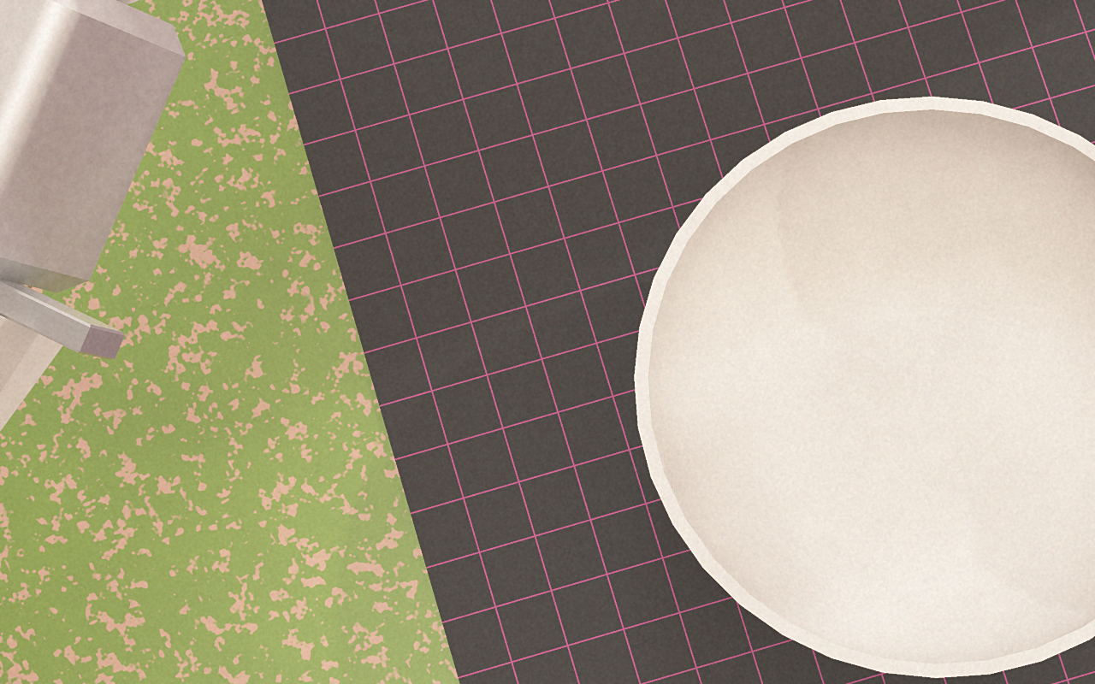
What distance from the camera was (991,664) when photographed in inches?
30.62

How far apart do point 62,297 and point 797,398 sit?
17.1cm

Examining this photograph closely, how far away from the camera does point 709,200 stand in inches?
31.71

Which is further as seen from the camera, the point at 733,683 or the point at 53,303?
the point at 733,683

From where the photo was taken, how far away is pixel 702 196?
2.772 ft

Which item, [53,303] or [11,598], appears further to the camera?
[11,598]

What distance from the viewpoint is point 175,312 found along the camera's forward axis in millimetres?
842

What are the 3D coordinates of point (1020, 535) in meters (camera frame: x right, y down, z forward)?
(0.106, 0.043, 0.819)

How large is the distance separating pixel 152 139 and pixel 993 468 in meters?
0.21

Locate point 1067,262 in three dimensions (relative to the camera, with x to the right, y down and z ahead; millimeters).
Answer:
(118, -18, 827)

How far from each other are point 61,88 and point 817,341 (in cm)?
20.9

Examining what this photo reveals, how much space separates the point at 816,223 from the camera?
0.83 metres

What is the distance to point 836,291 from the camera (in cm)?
83.4

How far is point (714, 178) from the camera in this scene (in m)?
0.85

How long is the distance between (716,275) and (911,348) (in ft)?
0.16

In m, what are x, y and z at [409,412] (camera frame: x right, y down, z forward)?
(-0.032, 0.016, 0.834)

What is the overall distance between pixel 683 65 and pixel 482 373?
0.09 meters

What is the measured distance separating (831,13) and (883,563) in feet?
0.43

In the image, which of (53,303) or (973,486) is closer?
(53,303)

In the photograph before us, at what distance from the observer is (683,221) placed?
2.767 ft

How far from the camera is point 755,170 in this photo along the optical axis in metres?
0.81
